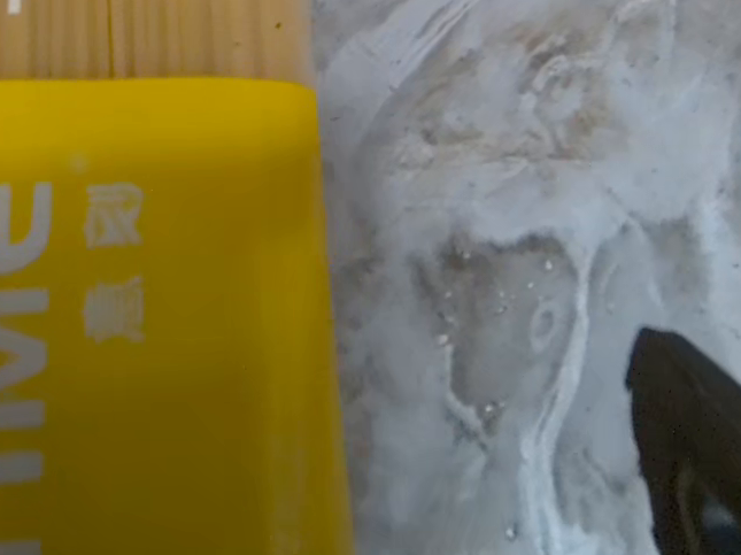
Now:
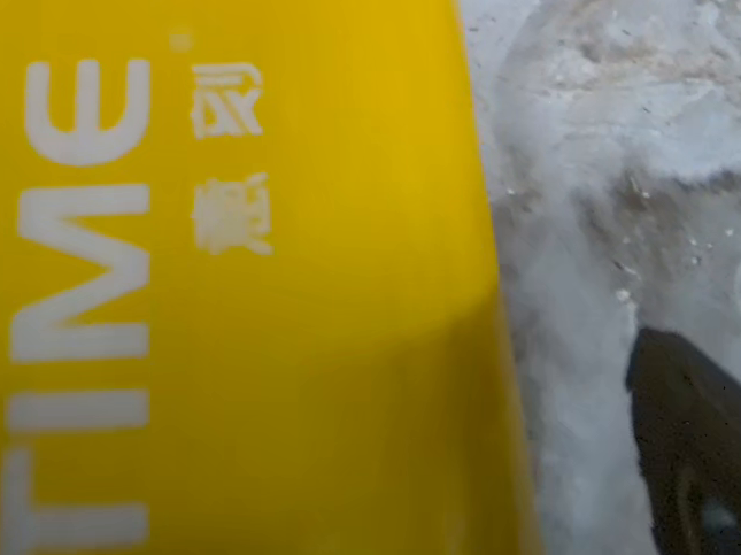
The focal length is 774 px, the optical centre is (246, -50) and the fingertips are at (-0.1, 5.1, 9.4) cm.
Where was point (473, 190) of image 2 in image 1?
[315, 277]
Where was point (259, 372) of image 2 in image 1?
[132, 435]
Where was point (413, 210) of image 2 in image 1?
[262, 300]
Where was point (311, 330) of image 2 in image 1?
[174, 400]
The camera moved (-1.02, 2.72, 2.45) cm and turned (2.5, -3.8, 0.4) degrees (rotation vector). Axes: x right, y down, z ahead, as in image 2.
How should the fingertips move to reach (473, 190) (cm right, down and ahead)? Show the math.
In image 1: (315, 277)
Lens distortion: small, but non-square pixels can throw off triangulation
Depth ≈ 10.4 cm
Right of the camera ≈ 3.0 cm
Down from the camera ≈ 3.0 cm
Offset = (right, down, depth) − fingertips = (3.0, 3.0, 10.4) − (-0.1, 5.1, 9.4) = (3.1, -2.1, 1.0) cm
Would the fingertips close on that exact spot? no
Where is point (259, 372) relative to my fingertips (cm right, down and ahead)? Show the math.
In image 1: (132, 435)
Lens distortion: small, but non-square pixels can throw off triangulation
Depth ≈ 8.6 cm
Right of the camera ≈ 0.1 cm
Down from the camera ≈ 4.4 cm
Offset = (right, down, depth) − fingertips = (0.1, 4.4, 8.6) − (-0.1, 5.1, 9.4) = (0.2, -0.7, -0.8) cm
Would the fingertips close on that exact spot? yes
